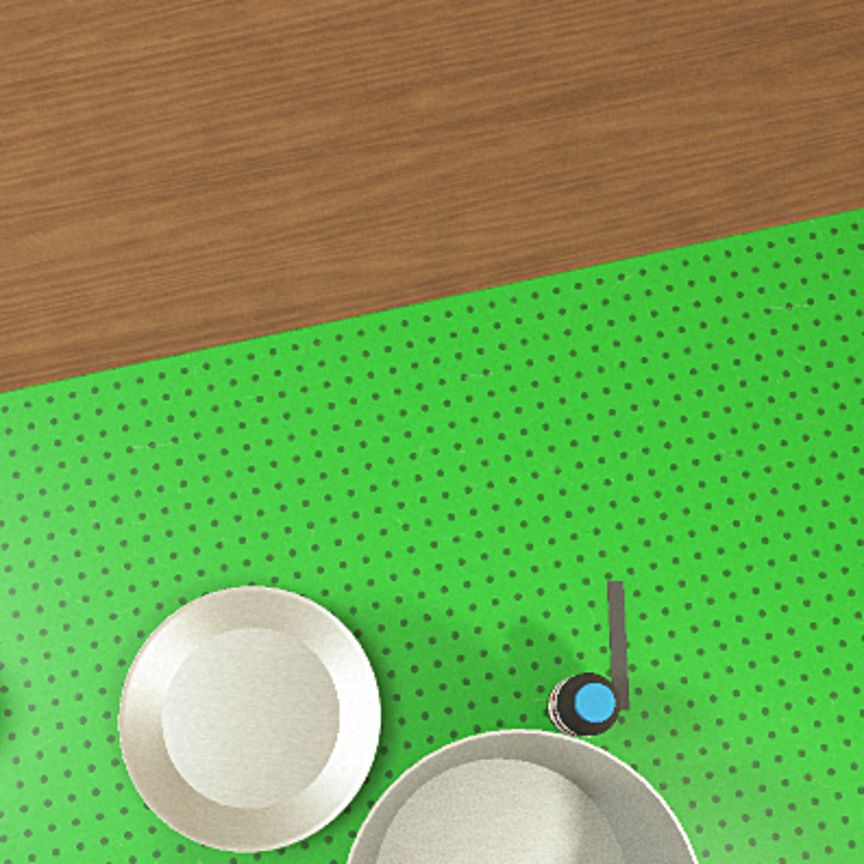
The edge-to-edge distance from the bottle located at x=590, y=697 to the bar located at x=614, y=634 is 6 mm.
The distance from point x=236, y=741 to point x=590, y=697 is 311 mm.
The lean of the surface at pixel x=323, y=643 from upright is 69°.
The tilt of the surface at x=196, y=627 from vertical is 69°.
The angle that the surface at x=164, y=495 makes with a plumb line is 90°.
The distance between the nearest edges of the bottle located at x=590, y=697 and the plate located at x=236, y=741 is 144 mm.
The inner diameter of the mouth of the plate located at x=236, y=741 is 220 mm.
